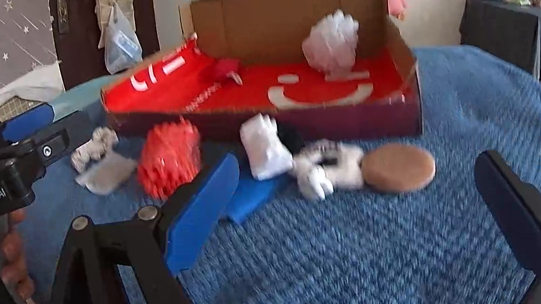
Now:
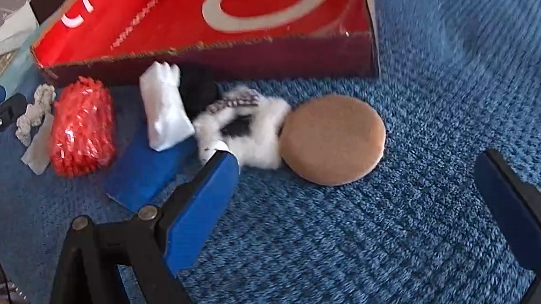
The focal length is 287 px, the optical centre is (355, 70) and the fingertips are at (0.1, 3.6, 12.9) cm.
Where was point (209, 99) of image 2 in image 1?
[300, 147]
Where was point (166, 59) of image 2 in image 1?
[267, 113]
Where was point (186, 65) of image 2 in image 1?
[282, 122]
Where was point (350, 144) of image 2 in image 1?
[411, 169]
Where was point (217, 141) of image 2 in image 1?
[315, 170]
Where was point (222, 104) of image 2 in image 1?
[313, 149]
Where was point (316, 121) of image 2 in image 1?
[385, 158]
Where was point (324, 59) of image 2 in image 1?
[384, 122]
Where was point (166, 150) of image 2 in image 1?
[267, 180]
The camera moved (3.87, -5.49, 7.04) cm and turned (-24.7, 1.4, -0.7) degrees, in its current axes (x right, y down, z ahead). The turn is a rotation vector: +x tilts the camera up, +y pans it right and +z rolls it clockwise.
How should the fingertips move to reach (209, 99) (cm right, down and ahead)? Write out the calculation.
Match in image 1: (300, 147)
Lens distortion: too large to triangulate
Depth ≈ 15.9 cm
Right of the camera ≈ -9.0 cm
Down from the camera ≈ 1.8 cm
Offset = (right, down, depth) − fingertips = (-9.0, 1.8, 15.9) − (0.1, 3.6, 12.9) = (-9.1, -1.8, 3.0) cm
If I closed now, would that point be between the fingertips? no
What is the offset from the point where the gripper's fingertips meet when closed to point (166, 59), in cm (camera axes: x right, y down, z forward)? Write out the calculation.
Match in image 1: (267, 113)
Lens distortion: too large to triangulate
Depth ≈ 15.1 cm
Right of the camera ≈ -11.8 cm
Down from the camera ≈ -0.7 cm
Offset = (right, down, depth) − fingertips = (-11.8, -0.7, 15.1) − (0.1, 3.6, 12.9) = (-11.9, -4.3, 2.2) cm
If I closed now, would that point be between the fingertips? no
